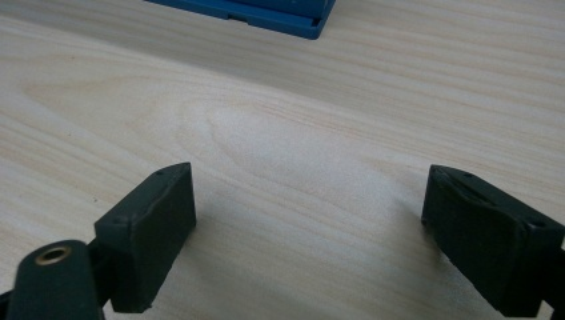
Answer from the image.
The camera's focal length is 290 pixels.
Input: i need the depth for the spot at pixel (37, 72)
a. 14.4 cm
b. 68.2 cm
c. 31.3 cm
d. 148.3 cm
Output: a
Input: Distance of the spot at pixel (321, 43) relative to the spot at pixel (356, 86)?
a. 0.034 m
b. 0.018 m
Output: a
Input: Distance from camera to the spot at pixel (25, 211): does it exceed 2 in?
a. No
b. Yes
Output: b
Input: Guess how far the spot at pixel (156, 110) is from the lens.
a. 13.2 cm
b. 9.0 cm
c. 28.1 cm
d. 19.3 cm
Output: a
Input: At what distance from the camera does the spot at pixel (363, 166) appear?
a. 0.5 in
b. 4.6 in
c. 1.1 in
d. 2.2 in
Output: b
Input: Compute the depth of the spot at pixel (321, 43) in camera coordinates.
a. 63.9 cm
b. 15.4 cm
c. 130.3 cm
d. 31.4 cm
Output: b
